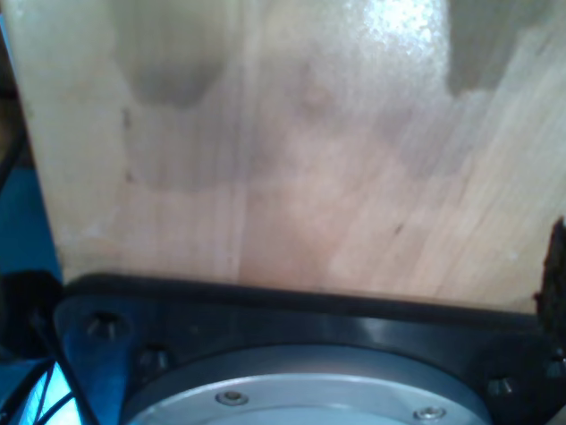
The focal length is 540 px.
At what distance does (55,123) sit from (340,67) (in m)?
0.056

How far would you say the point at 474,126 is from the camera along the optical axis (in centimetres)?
10.6

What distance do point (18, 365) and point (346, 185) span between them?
103 millimetres

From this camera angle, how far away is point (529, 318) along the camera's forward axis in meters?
0.145

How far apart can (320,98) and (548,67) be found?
0.133ft

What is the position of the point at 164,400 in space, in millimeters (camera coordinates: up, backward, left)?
(-49, -142, 31)

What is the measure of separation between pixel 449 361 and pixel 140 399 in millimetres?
84

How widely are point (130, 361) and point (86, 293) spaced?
0.028m

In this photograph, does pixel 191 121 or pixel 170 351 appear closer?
pixel 191 121

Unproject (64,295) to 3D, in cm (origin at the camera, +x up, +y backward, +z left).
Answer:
(-2.1, -13.5, 5.4)

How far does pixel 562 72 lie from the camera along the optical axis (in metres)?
0.098

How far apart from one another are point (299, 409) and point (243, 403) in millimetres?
15

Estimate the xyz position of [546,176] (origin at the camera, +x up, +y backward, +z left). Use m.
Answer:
(0.007, -0.114, -0.055)

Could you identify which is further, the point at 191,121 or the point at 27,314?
the point at 27,314

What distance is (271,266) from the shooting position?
0.133m

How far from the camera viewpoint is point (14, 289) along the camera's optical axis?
14.5cm

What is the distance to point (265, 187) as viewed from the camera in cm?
11.7

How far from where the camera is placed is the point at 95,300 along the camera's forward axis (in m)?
0.134

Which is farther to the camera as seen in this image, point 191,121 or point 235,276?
point 235,276

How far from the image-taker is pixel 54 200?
120 mm

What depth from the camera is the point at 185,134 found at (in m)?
0.108
